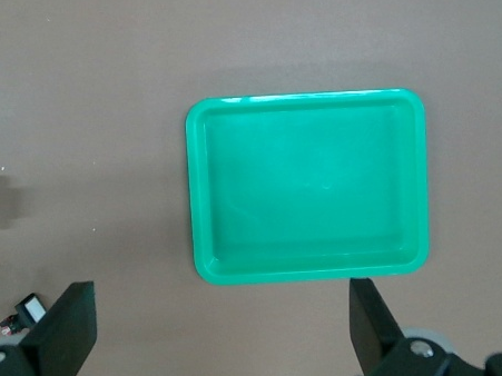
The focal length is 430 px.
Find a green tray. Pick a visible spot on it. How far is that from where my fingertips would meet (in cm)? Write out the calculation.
Where the fingertips would meet: at (222, 287), depth ~ 16.4 cm
Green tray: at (308, 181), depth ~ 62.6 cm
Ahead = object depth - fingertip depth = 62.6 - 16.4 = 46.2 cm
Right of the fingertips ~ 9.5 cm
Down from the fingertips ~ 1.4 cm
Distance = sqrt(ahead**2 + right**2 + down**2) = sqrt(46.2**2 + 9.5**2 + 1.4**2) = 47.2 cm
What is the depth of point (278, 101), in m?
0.596
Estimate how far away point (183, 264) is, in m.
0.631
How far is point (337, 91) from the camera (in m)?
0.619
